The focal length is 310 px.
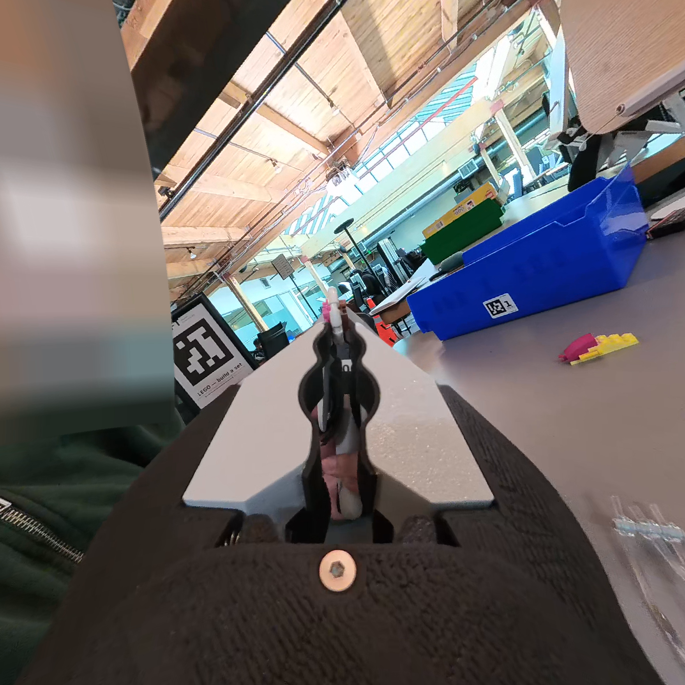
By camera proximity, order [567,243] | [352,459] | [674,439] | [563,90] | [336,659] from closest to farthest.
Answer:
[336,659]
[674,439]
[352,459]
[567,243]
[563,90]

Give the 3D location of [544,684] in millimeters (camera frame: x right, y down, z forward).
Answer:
(25, 43, 38)

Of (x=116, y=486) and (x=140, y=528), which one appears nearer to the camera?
(x=140, y=528)

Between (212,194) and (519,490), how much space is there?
228.71 inches

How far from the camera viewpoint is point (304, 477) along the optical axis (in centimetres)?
6.9

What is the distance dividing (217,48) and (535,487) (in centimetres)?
275.5

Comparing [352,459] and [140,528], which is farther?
[352,459]

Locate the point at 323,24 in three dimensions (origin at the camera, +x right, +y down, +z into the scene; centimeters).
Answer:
(-16.9, -284.3, 292.3)

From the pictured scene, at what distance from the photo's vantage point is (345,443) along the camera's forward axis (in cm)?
23.3

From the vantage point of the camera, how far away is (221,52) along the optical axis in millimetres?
1980

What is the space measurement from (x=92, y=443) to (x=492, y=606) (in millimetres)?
358

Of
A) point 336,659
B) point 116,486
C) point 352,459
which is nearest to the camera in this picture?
point 336,659

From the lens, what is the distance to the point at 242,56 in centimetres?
197.0

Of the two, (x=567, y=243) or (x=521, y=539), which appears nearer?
(x=521, y=539)

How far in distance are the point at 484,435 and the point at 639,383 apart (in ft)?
0.718

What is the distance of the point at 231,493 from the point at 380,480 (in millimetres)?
32

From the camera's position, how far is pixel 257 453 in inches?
2.88

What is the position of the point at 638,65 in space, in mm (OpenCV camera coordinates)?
(388, -362, 428)

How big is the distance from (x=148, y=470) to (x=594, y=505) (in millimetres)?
206

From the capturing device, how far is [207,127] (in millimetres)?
3757

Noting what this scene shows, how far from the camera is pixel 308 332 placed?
12.2 centimetres

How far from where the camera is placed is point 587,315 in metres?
0.346

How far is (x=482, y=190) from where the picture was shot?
1080 millimetres
